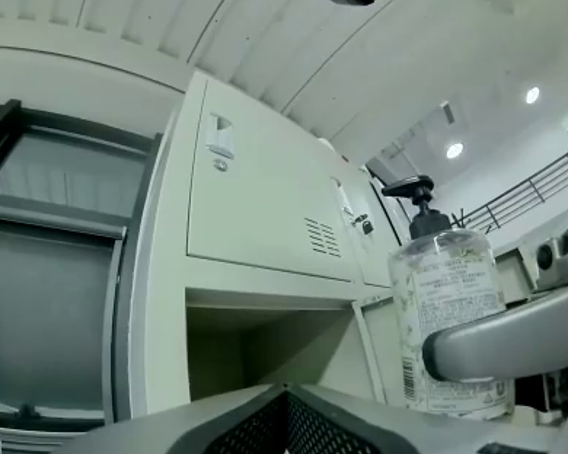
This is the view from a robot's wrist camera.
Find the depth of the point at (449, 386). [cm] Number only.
7.8
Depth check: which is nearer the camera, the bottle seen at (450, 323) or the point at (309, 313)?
bottle seen at (450, 323)
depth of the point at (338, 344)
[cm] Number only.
32.6
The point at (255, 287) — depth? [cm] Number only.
21.4
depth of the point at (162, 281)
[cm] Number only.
15.9
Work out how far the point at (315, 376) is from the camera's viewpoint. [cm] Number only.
33.9
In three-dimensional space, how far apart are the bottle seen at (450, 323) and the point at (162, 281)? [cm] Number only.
19.7
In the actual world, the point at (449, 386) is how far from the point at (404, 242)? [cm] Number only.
59.3
